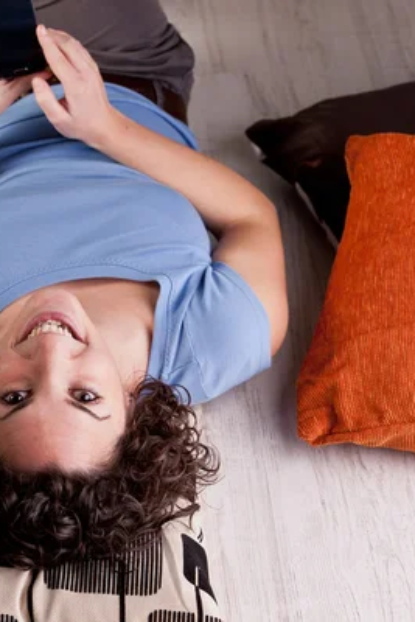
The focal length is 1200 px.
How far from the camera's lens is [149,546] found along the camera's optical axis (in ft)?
4.81

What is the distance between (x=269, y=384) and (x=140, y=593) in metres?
0.50

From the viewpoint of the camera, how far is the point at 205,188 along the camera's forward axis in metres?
1.83

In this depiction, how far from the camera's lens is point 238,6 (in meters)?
2.70

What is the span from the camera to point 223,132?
2.36 metres

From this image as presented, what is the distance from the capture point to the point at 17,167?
5.99 ft

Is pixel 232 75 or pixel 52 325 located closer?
pixel 52 325

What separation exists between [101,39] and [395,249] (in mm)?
639

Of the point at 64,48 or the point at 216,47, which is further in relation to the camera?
the point at 216,47

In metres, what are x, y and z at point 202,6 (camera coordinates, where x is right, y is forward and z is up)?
(-0.01, 2.71, 0.69)

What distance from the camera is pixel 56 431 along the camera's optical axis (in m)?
1.39

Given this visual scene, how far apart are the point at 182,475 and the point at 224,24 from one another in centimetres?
141

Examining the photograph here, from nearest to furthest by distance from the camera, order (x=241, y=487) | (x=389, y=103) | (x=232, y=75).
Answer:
(x=241, y=487), (x=389, y=103), (x=232, y=75)

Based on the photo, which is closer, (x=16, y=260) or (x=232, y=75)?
(x=16, y=260)

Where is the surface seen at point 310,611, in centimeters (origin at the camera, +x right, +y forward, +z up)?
(13, 154, -39)

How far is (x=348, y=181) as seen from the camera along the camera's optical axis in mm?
2017

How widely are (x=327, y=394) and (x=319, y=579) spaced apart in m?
0.26

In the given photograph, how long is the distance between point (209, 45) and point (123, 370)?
122 cm

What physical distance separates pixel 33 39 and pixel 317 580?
840 mm

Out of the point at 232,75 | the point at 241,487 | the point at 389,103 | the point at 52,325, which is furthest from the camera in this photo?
the point at 232,75

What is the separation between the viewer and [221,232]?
1870 millimetres

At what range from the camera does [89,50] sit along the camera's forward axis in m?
2.01

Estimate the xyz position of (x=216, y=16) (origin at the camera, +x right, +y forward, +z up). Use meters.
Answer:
(0.02, 2.68, 0.66)
